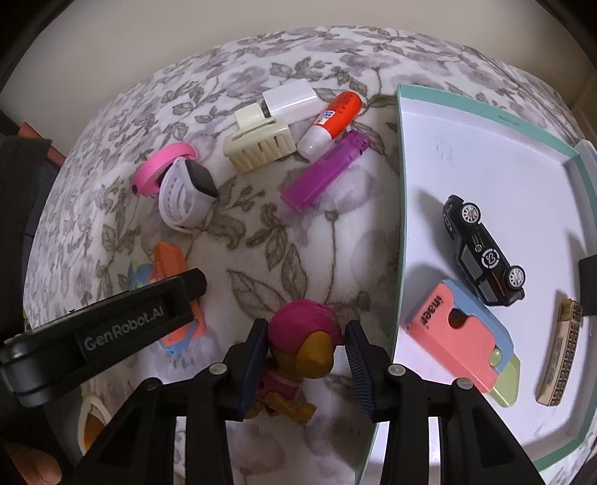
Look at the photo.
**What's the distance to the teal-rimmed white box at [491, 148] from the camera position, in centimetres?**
14.2 centimetres

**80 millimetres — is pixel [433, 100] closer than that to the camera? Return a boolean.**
false

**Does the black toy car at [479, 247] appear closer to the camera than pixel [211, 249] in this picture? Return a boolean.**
true

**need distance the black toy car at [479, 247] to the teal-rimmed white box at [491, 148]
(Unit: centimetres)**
12.3 centimetres

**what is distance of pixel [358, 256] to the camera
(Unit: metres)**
0.141 metres

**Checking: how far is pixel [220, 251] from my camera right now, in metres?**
0.164 metres

